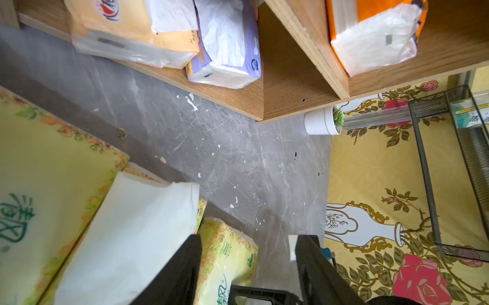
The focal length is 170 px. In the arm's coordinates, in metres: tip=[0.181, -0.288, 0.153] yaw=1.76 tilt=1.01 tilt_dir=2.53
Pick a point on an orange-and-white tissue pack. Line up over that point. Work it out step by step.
Orange-and-white tissue pack: at (374, 28)
Where the gripper would land: (171, 219)
Offset right in the picture ≈ 0.113 m
Offset up in the picture ≈ 0.167 m
Picture right, in the arm's axes = (cos(yaw), sin(yaw)) = (cos(1.76), sin(1.76)) = (-0.188, 0.982)
Picture up, in the arm's axes = (-sin(yaw), cos(yaw)) = (-0.982, -0.188)
Move = offset right × picture right + offset up × picture up = 0.113 × (-0.188, 0.982) + 0.167 × (-0.982, -0.188) = (-0.185, 0.080) m
Target = tip + move = (0.181, -0.288) + (-0.185, 0.080) = (-0.004, -0.208) m
Length of the move = √((-0.185)² + 0.080²) = 0.202 m
Already lined up (within 0.02 m)? 0.202 ≥ 0.02, so no
